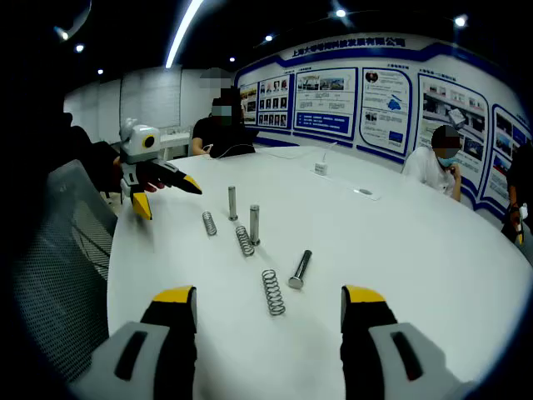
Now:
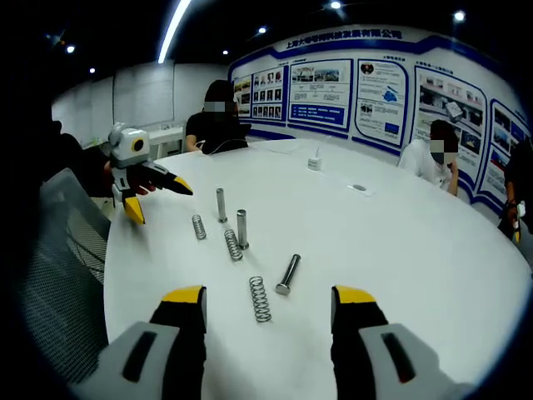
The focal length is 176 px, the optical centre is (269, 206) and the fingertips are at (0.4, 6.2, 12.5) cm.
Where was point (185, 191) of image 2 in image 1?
[194, 190]
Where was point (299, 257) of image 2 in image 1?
[310, 253]
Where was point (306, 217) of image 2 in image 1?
[315, 217]
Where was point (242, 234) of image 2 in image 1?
[254, 230]
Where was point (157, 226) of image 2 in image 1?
[165, 222]
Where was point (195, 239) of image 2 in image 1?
[205, 235]
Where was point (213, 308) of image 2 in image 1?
[218, 304]
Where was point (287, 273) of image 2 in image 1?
[300, 268]
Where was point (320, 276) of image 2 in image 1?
[330, 271]
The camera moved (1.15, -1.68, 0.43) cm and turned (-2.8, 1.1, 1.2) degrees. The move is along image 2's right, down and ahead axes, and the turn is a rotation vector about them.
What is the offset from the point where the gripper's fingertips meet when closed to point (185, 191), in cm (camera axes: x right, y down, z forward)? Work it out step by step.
Match in image 1: (194, 190)
Lens distortion: small
With the camera's turn undone = (194, 190) rotated by (2.8, -1.1, -1.2) degrees = (189, 183)
Disparity in y = 183 - 191 = -8 px, too small to triangulate
Depth ≈ 30.3 cm
Right of the camera ≈ -15.8 cm
Down from the camera ≈ -2.8 cm
From the fingertips = (right, down, depth) - fingertips = (-15.8, -2.8, 30.3) - (0.4, 6.2, 12.5) = (-16.2, -9.0, 17.8) cm
Between the fingers? no
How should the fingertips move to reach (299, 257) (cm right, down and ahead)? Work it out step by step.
Match in image 1: (310, 253)
Lens distortion: small
With the camera's turn undone = (310, 253) rotated by (2.8, -1.1, -1.2) degrees = (307, 243)
Disparity in y = 243 - 257 = -14 px
Pixels from centre = 243 - 206 = 37 px
Depth = (focal length * move down - pixels from centre * move ahead) / disparity = (176 * (-1.68) - 37 * 0.43) / (-14) = (-295.68 - 15.91) / (-14) = -311.59 / (-14) = 22.3 cm
Right of the camera ≈ 3.9 cm
Down from the camera ≈ 6.7 cm
From the fingertips = (right, down, depth) - fingertips = (3.9, 6.7, 22.3) - (0.4, 6.2, 12.5) = (3.5, 0.5, 9.8) cm
Between the fingers? no
